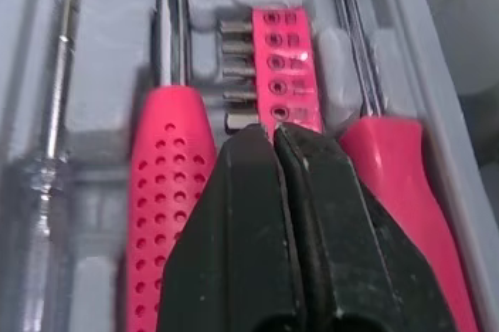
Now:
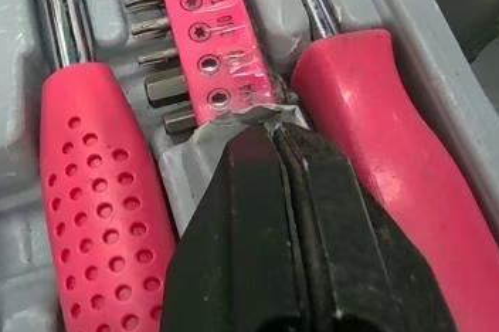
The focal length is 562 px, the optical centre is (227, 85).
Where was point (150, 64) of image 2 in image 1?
[231, 101]
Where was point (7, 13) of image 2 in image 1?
[134, 33]
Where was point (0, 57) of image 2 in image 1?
[122, 64]
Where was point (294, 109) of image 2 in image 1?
hidden
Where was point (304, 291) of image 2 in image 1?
on the gripper
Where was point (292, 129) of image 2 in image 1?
on the gripper
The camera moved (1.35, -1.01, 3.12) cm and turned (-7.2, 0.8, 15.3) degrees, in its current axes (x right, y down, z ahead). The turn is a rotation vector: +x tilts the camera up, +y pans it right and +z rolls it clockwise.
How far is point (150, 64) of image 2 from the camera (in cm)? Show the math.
Match in image 1: (231, 101)
Lens distortion: small
Corrected for the turn = (231, 101) rotated by (7.2, -0.8, -15.3) degrees = (218, 30)
Parallax in x = 218 - 150 = 68 px
Pixels from centre = 218 - 227 = -9 px
Depth = (focal length · move right - pixels from centre · move ahead) / parallax = (562 · 1.35 - (-9) · 3.12) / 68 = (758.7 - (-28.08)) / 68 = 786.78 / 68 = 11.6 cm
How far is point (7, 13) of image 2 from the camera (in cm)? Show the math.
Match in image 1: (134, 33)
Lens distortion: small
Corrected for the turn = (134, 33) rotated by (7.2, -0.8, -15.3) degrees = (104, -11)
Parallax in x = 104 - 7 = 97 px
Pixels from centre = 104 - 227 = -123 px
Depth = (focal length · move right - pixels from centre · move ahead) / parallax = (562 · 1.35 - (-123) · 3.12) / 97 = (758.7 - (-383.76)) / 97 = 1142.46 / 97 = 11.8 cm
